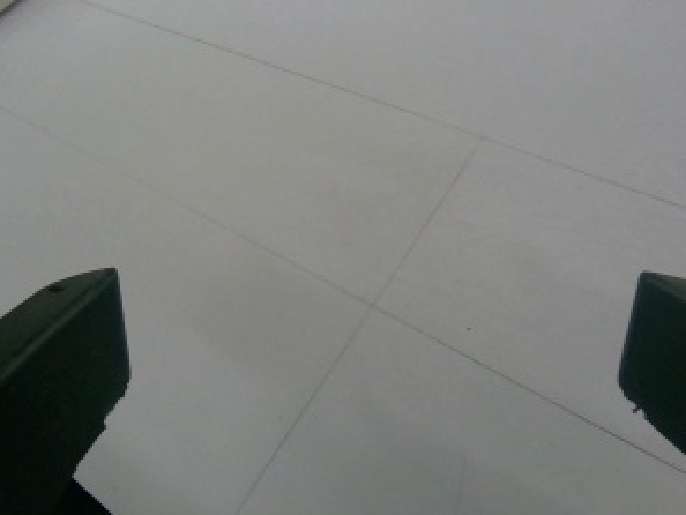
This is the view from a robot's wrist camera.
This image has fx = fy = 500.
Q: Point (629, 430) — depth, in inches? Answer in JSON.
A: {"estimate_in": 6.2}
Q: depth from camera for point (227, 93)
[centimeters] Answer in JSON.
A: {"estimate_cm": 26.0}
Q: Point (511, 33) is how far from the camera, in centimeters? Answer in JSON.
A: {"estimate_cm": 25.1}
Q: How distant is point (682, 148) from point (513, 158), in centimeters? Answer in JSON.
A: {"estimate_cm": 6.5}
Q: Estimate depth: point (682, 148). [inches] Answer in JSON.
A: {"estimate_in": 8.1}
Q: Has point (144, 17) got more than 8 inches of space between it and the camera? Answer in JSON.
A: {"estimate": true}
